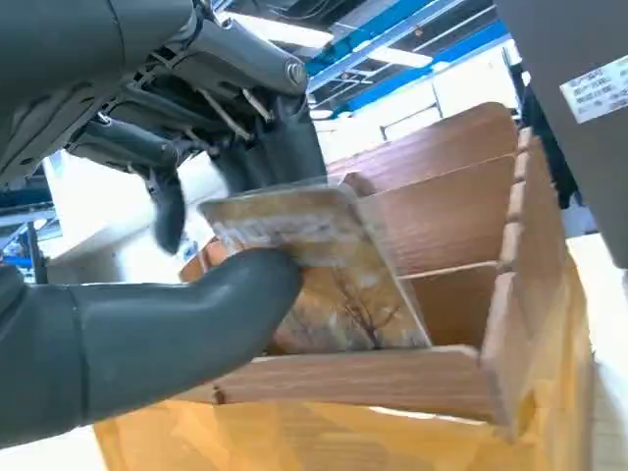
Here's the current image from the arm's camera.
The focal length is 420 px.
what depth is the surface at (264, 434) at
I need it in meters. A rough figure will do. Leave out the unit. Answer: 0.15
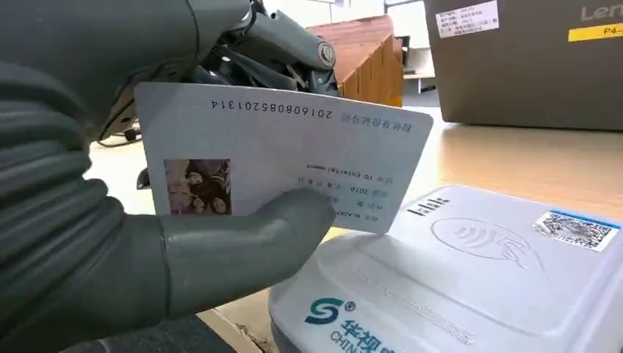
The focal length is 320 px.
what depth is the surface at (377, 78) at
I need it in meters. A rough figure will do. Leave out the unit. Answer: 0.29
